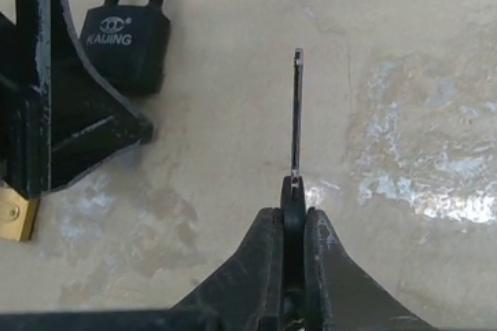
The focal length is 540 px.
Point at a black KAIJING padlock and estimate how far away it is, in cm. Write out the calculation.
Pixel: (126, 37)
Endpoints: (85, 18), (169, 30)
Span in pixels = √((169 - 85)² + (30 - 18)²) = 85 px
Physical span ≈ 5.2 cm
Distance = focal length · physical span / span in pixels = 540 · 5.2 / 85 = 33.0 cm
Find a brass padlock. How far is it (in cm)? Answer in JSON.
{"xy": [7, 213], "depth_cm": 33.1}
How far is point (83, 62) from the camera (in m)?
0.239
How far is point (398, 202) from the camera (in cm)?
26.5
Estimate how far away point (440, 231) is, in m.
0.255
